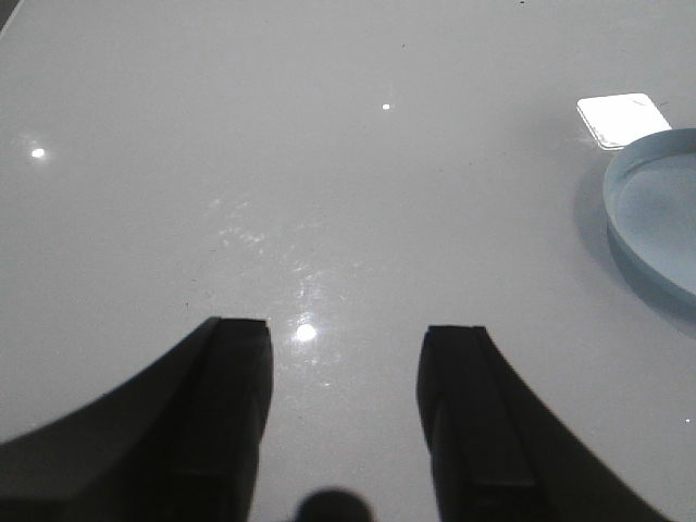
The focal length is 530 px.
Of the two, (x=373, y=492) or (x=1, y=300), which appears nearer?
(x=373, y=492)

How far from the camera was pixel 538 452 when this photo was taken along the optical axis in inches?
2.96

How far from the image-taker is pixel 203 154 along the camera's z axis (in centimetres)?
48.1

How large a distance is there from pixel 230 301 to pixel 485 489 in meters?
0.322

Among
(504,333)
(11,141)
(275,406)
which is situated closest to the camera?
(275,406)

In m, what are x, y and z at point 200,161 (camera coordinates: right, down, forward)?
(-0.132, -0.067, 0.474)

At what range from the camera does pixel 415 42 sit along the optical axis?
0.580 metres

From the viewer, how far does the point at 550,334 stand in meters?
0.347

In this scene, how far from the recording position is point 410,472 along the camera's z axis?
0.973ft

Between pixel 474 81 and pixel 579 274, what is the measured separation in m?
0.240

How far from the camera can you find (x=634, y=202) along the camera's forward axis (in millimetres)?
413

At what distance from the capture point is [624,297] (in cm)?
36.1

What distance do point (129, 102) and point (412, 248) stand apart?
1.093ft

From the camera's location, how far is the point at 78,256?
16.18 inches

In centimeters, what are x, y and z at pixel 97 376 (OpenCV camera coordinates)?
(-16.1, 9.0, 34.4)

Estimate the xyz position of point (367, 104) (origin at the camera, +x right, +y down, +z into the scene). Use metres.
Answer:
(0.017, -0.127, 0.514)

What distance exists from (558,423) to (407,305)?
0.286 m

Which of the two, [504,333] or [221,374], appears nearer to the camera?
[221,374]

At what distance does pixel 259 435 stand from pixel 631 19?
2.116 feet

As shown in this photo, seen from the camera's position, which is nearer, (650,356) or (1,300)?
(650,356)

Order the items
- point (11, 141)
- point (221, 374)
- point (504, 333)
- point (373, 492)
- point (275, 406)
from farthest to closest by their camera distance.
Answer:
point (11, 141) → point (504, 333) → point (275, 406) → point (373, 492) → point (221, 374)

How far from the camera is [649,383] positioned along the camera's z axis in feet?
1.058

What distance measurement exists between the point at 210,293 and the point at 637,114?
40.0 centimetres
